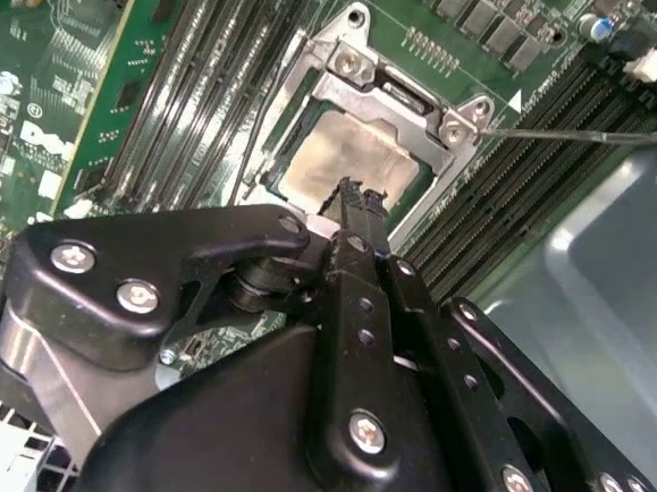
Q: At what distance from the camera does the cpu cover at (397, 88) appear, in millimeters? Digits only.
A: 156
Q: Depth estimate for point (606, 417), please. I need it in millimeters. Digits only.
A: 143
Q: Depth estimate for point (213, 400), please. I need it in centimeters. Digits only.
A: 6.3
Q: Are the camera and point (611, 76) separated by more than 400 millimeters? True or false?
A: False.
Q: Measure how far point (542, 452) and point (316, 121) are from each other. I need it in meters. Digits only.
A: 0.120
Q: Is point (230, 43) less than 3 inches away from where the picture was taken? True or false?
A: False.
